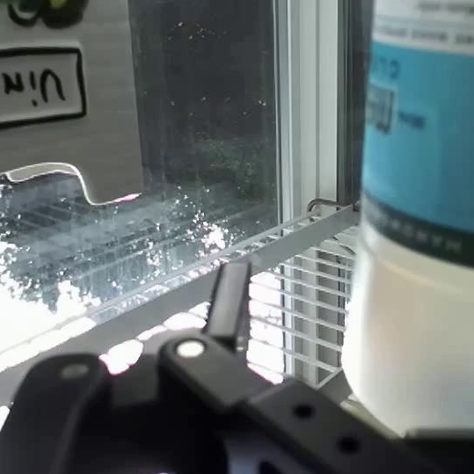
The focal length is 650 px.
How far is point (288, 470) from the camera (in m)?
0.085
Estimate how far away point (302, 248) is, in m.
0.640
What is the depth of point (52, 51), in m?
0.260
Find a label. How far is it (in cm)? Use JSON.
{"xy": [14, 86], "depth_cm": 25.0}
